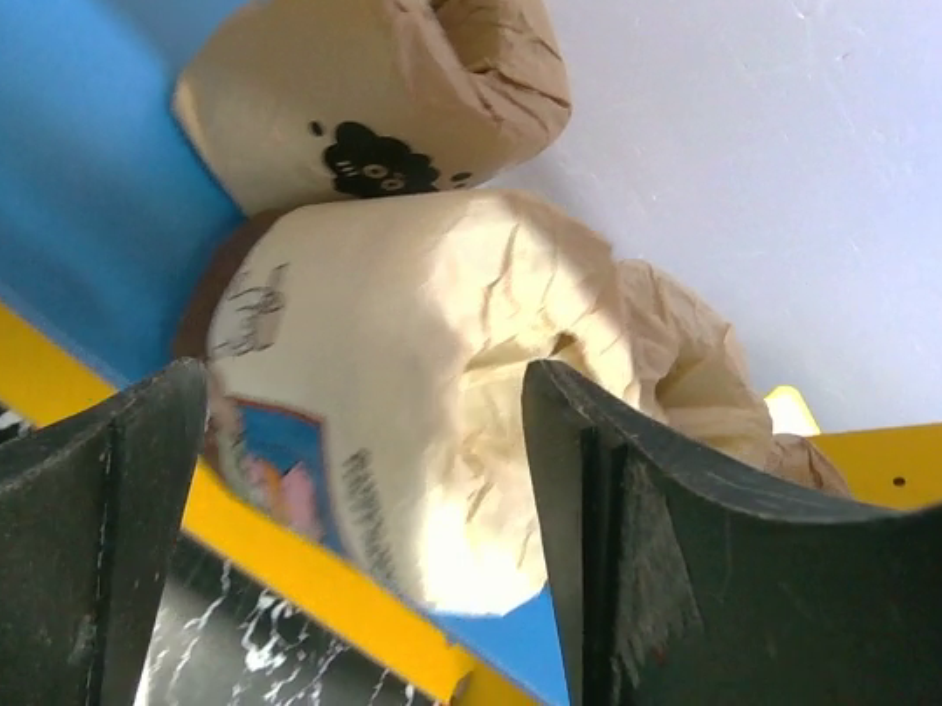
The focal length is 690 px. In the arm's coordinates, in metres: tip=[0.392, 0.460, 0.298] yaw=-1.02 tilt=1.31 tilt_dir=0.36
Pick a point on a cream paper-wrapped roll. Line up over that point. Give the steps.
Cream paper-wrapped roll: at (374, 331)
Spot straight below the gripper: (244, 413)
Offset right in the picture ≈ 0.014 m
Offset up in the picture ≈ 0.015 m
Picture right, in the arm's axes = (cos(yaw), sin(yaw)) = (cos(-1.02), sin(-1.02)) = (0.523, -0.852)
Picture up, in the arm's axes = (-sin(yaw), cos(yaw)) = (0.852, 0.523)
Move = offset right * picture right + offset up * picture up = 0.014 * (0.523, -0.852) + 0.015 * (0.852, 0.523) = (0.020, -0.004) m
New position = tip + move = (0.392, 0.460) + (0.020, -0.004) = (0.412, 0.456) m
Distance to move = sqrt(0.020^2 + (-0.004)^2) = 0.02040 m
Lined up already (within 0.02 m)? 0.02040 >= 0.02, so no
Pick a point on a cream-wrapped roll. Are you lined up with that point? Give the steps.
Cream-wrapped roll: at (394, 67)
Spot straight below the gripper: (244, 413)
Offset right in the picture ≈ 0.022 m
Offset up in the picture ≈ 0.103 m
Picture right, in the arm's axes = (cos(yaw), sin(yaw)) = (cos(-1.02), sin(-1.02)) = (0.523, -0.852)
Picture up, in the arm's axes = (-sin(yaw), cos(yaw)) = (0.852, 0.523)
Move = offset right * picture right + offset up * picture up = 0.022 * (0.523, -0.852) + 0.103 * (0.852, 0.523) = (0.099, 0.035) m
New position = tip + move = (0.392, 0.460) + (0.099, 0.035) = (0.491, 0.495) m
Distance to move = sqrt(0.099^2 + 0.035^2) = 0.105 m
Lined up (within 0.02 m)? 0.105 >= 0.02, so no
